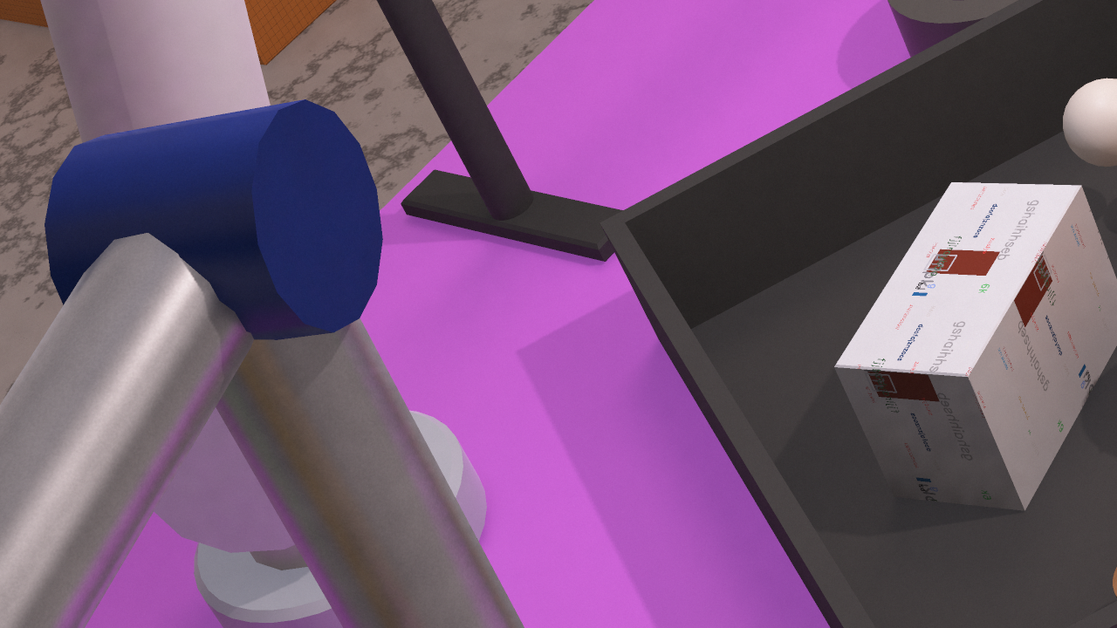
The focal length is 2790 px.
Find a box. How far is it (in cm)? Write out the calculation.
Pixel: (992, 318)
Edge pixels: (897, 496), (1070, 185)
Size in the image = sqrt((1070 - 897)**2 + (496 - 185)**2) = 356 px
Physical size ~ 15.2 cm
Depth = focal length * physical size / size in the image = 2790 * 15.2 / 356 = 119.1 cm
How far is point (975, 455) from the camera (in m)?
1.16
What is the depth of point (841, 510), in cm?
121.2
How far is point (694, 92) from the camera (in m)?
1.53
